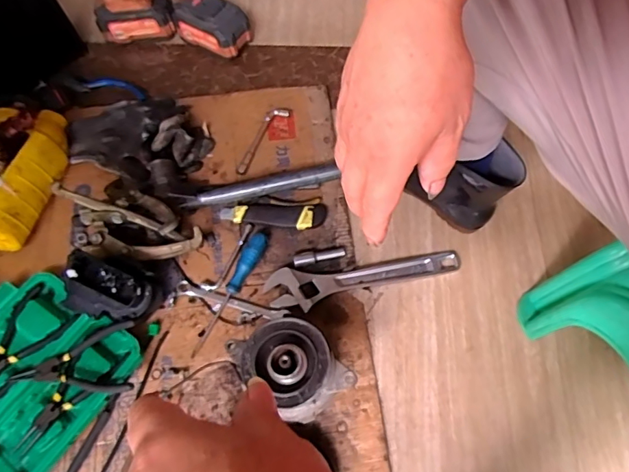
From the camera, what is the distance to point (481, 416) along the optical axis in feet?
2.084

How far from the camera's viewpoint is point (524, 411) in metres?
0.632

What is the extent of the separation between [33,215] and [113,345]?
0.783ft

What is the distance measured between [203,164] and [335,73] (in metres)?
0.310

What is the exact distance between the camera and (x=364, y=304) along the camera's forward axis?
70.5 centimetres

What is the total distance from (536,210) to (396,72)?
592mm

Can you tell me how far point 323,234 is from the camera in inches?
29.43

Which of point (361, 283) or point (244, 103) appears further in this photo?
point (244, 103)

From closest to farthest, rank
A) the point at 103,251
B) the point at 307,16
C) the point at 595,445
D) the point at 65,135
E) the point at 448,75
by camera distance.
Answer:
the point at 448,75 < the point at 595,445 < the point at 103,251 < the point at 65,135 < the point at 307,16

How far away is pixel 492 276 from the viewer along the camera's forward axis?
0.714 m

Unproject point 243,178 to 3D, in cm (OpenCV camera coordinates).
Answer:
(-11.4, -9.5, 79.4)

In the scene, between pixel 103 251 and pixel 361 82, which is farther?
pixel 103 251

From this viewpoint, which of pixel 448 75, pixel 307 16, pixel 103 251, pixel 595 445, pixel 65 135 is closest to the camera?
pixel 448 75

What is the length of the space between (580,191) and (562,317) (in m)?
0.217

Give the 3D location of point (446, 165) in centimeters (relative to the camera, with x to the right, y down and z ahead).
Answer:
(8.5, -4.5, 30.0)

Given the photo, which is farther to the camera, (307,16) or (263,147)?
(307,16)

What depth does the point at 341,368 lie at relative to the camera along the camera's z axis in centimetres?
54.1

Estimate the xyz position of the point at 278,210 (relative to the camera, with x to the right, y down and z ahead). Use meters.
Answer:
(-0.054, -0.041, 0.756)

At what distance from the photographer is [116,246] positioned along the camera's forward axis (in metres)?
0.724

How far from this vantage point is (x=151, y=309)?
2.292 feet

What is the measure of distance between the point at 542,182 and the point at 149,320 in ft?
2.136

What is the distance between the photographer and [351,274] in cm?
71.1

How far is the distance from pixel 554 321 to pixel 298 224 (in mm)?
386
